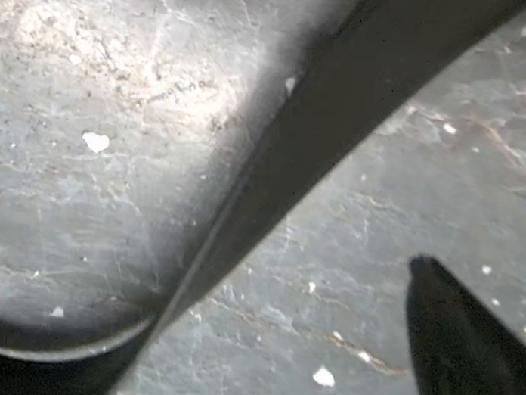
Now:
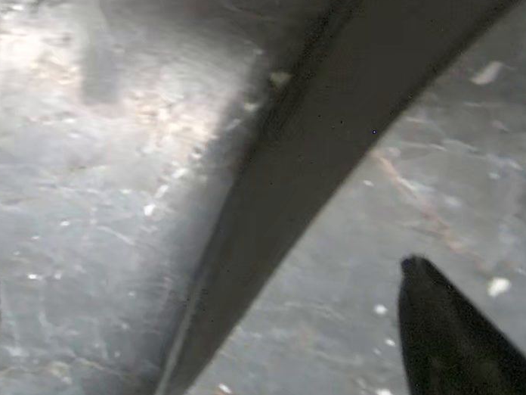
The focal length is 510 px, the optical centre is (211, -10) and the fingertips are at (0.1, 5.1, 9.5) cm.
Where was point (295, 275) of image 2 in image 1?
[405, 233]
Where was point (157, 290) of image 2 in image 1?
[279, 240]
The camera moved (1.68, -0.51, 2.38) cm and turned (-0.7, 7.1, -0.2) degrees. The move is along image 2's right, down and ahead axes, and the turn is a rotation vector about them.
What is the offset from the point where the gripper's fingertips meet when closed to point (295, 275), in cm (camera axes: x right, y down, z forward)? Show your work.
Same point in image 1: (405, 233)
Lens distortion: small
Without the rotation = (405, 233) rotated by (0.7, -7.1, 0.2) degrees = (334, 217)
Parallax in y = 217 - 275 = -58 px
Pixels from centre = 217 - (-10) = 227 px
Depth = (focal length * move down - pixels from centre * move ahead) / parallax = (510 * (-0.51) - 227 * 2.38) / (-58) = (-260.1 - 540.26) / (-58) = -800.36 / (-58) = 13.8 cm
Right of the camera: about 2.3 cm
Down from the camera: about 7.2 cm
Offset = (right, down, depth) - fingertips = (2.3, 7.2, 13.8) - (0.1, 5.1, 9.5) = (2.2, 2.1, 4.3) cm
Between the fingers? no
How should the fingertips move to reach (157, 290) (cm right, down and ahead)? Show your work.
Same point in image 1: (279, 240)
Lens distortion: small
Without the rotation = (279, 240) rotated by (0.7, -7.1, 0.2) degrees = (214, 230)
Parallax in y = 230 - 290 = -60 px
Pixels from centre = 230 - (-10) = 240 px
Depth = (focal length * move down - pixels from centre * move ahead) / parallax = (510 * (-0.51) - 240 * 2.38) / (-60) = (-260.1 - 571.2) / (-60) = -831.3 / (-60) = 13.9 cm
Right of the camera: about -1.5 cm
Down from the camera: about 7.7 cm
Offset = (right, down, depth) - fingertips = (-1.5, 7.7, 13.9) - (0.1, 5.1, 9.5) = (-1.6, 2.6, 4.4) cm
Between the fingers? no
